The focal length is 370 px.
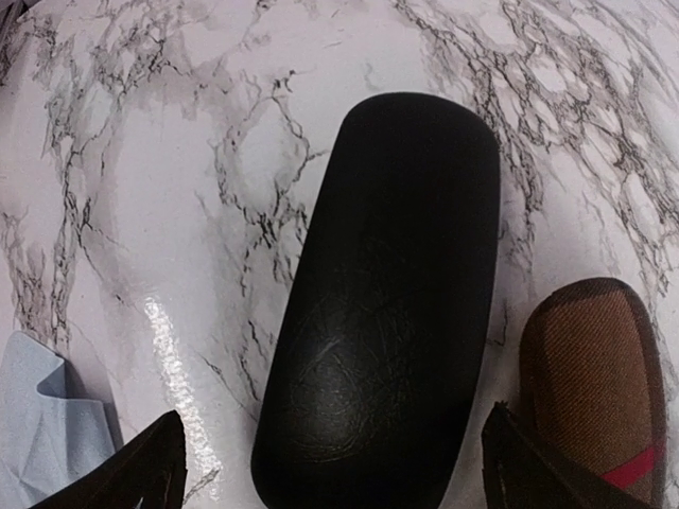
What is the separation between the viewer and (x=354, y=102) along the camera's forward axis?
16.3 cm

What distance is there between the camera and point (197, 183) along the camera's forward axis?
15.2 centimetres

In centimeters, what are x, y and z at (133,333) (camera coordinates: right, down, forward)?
(-8.1, 3.3, 13.3)

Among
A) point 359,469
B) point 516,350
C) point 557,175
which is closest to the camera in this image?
point 359,469

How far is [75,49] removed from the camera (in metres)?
0.188

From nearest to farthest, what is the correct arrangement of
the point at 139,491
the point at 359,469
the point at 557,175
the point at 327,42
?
the point at 139,491
the point at 359,469
the point at 557,175
the point at 327,42

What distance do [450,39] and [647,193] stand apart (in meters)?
0.142

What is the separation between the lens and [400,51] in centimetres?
17.3

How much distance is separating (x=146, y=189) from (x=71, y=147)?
0.216ft

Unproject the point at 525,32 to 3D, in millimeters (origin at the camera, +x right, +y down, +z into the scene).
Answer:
(124, -140, 182)

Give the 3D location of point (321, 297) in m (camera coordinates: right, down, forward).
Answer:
(-0.003, 0.013, 0.102)

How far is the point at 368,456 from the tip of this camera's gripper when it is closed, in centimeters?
1.2

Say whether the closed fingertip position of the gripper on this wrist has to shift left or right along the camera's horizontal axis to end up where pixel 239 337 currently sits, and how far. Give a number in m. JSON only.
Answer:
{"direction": "left", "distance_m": 0.036}

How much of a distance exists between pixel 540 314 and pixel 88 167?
0.212m

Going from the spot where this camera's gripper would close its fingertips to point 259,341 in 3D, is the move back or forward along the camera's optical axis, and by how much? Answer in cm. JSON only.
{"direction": "forward", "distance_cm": 3.9}

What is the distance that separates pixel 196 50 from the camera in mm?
177

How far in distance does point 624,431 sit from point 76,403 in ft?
0.638

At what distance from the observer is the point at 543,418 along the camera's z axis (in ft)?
0.315

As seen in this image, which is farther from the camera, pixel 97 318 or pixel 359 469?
pixel 97 318

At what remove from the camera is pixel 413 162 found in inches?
4.41

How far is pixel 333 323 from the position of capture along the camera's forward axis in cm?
9.8

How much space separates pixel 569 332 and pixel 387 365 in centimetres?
6.2

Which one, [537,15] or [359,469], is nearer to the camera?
[359,469]

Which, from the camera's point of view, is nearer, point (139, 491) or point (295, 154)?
point (139, 491)

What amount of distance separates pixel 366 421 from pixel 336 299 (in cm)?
3.4

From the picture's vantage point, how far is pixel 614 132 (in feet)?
0.525

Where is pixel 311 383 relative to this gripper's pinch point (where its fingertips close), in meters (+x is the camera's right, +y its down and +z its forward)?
(-0.006, -0.017, 0.001)
